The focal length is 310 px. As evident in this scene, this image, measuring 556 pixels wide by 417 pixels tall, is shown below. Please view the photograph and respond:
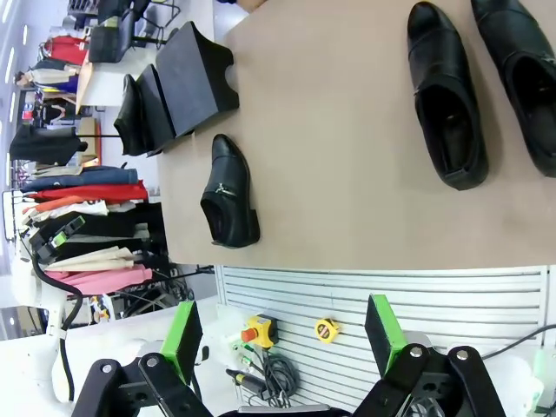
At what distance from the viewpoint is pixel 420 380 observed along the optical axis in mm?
89

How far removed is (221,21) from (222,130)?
79.10 inches

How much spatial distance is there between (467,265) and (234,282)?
2.593 feet

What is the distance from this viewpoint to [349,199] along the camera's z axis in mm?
520

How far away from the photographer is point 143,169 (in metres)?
3.525

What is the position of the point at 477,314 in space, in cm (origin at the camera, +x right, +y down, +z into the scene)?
(36.8, 18.5, 48.0)

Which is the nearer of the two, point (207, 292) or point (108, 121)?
point (207, 292)

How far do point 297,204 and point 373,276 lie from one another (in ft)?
0.753

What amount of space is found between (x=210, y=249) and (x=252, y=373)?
1.573 ft

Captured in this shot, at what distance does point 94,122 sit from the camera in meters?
5.370

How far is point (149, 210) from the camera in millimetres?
1941

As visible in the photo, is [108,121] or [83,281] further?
[108,121]

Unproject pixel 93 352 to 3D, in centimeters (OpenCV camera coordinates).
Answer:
(-106.6, 80.2, 148.9)

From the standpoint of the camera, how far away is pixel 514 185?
0.324m

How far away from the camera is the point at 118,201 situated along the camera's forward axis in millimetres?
1749

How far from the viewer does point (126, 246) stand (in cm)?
181.0

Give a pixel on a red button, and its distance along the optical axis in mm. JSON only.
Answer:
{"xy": [252, 333], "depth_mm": 863}

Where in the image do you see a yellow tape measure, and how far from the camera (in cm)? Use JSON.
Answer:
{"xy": [324, 330], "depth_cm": 73.7}

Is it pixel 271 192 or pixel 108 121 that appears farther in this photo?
pixel 108 121
